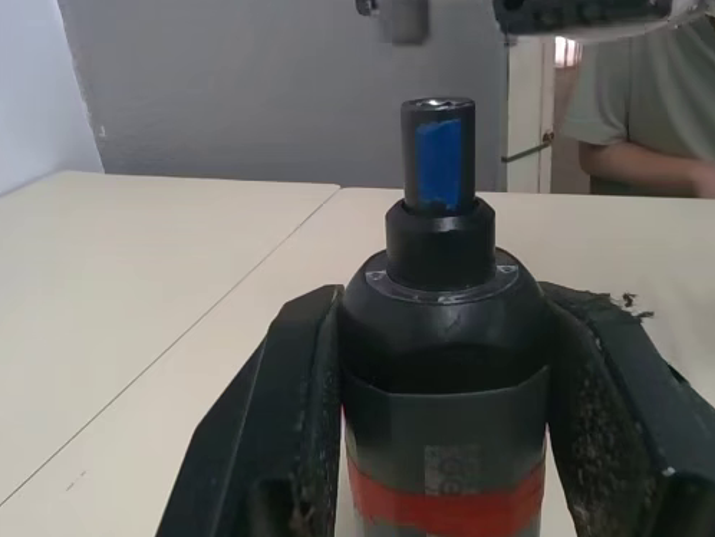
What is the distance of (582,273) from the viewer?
38.6cm

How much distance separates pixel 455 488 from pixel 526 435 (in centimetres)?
1.2

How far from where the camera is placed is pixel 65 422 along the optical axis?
0.296 meters

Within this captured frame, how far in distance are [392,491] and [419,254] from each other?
36mm

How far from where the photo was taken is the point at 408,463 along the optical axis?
0.081 m

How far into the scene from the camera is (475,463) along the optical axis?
0.256ft

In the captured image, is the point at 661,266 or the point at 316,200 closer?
the point at 661,266

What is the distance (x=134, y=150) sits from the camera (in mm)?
808

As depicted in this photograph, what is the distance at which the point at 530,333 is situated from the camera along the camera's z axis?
76mm

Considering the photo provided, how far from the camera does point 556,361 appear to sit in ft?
0.265

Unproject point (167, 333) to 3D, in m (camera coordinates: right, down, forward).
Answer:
(-0.119, 0.041, 0.367)

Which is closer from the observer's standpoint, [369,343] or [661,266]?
[369,343]

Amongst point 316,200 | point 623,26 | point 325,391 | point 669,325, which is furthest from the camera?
point 316,200

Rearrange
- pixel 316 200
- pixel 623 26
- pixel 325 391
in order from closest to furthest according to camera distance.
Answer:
pixel 325 391 → pixel 623 26 → pixel 316 200

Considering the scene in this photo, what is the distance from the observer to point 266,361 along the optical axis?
7.1 centimetres

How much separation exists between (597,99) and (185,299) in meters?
0.702

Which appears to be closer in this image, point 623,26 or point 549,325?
point 549,325

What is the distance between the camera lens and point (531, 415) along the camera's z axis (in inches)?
3.10

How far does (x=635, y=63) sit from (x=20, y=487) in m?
0.878

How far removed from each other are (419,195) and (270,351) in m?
0.028

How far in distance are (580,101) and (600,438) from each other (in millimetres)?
880

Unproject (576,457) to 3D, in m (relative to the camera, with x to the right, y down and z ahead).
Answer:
(0.030, 0.025, 0.075)

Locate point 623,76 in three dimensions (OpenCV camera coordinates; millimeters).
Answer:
(400, -288, 816)
